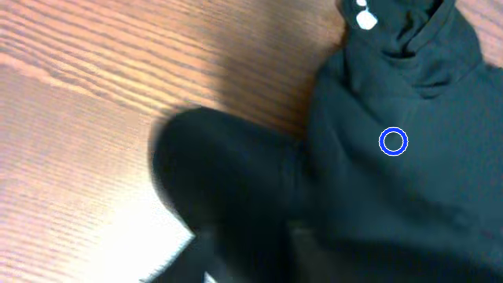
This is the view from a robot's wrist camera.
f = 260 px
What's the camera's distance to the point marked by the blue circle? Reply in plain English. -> Measured from the camera, the point marked by the blue circle is 0.242 metres away.
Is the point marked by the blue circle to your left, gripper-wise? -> No.
